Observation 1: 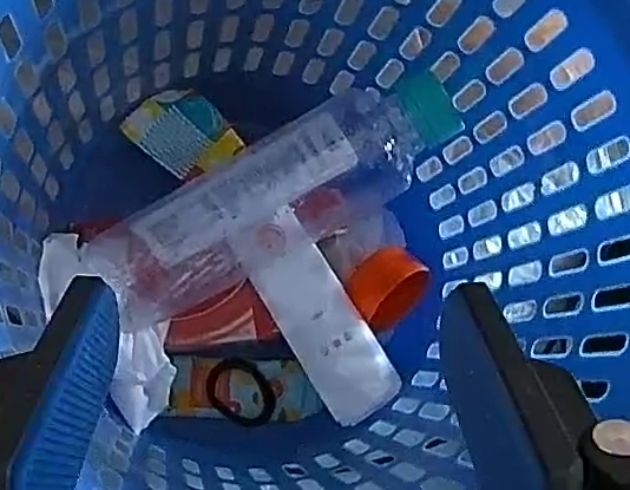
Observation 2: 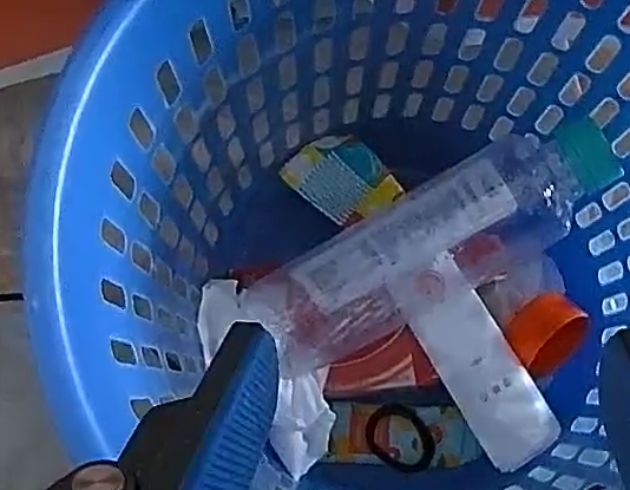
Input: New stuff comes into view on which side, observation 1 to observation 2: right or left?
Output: left
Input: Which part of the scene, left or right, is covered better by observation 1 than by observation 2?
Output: right
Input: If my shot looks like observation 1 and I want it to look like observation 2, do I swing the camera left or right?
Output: left
